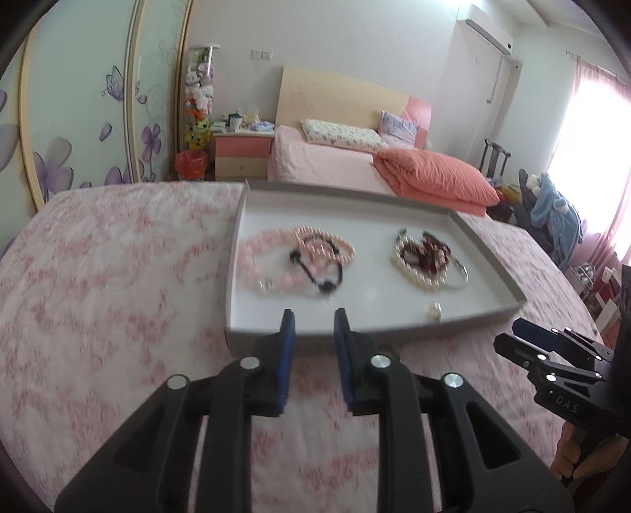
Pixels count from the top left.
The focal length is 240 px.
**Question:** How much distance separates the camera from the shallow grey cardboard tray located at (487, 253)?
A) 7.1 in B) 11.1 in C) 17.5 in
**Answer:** B

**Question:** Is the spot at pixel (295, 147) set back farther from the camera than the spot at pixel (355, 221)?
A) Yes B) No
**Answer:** A

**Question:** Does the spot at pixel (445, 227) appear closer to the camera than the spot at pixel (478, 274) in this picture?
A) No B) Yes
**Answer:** A

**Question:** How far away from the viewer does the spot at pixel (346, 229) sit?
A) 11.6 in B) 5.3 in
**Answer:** A

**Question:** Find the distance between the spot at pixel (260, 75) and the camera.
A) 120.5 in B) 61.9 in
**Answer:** B

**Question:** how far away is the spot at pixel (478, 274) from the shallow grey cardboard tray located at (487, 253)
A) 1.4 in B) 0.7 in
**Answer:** A

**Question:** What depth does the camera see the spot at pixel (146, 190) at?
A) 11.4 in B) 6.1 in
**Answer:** A

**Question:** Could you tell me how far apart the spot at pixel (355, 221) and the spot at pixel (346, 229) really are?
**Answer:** 1.1 in.

